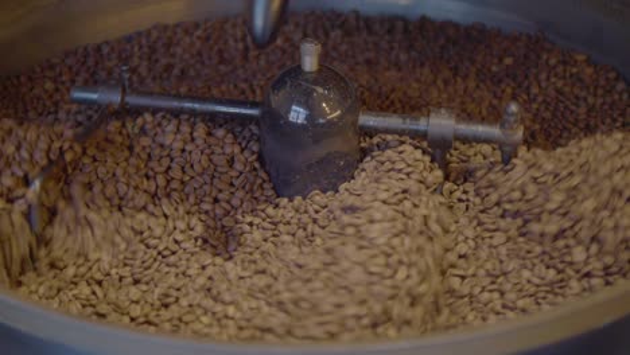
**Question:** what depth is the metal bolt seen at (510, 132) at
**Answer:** The camera is 93.6 centimetres from the metal bolt seen at (510, 132).

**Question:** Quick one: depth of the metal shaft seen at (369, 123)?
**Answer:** That's 96.1 centimetres.

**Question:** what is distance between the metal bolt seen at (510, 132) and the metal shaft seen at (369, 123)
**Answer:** It comes to 11.4 centimetres.

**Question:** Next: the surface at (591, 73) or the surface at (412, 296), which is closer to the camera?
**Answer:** That's the surface at (412, 296).

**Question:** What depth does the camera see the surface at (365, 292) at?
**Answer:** It's about 82.1 centimetres away.

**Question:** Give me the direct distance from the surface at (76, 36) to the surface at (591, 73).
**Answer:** I get 49.8 centimetres.

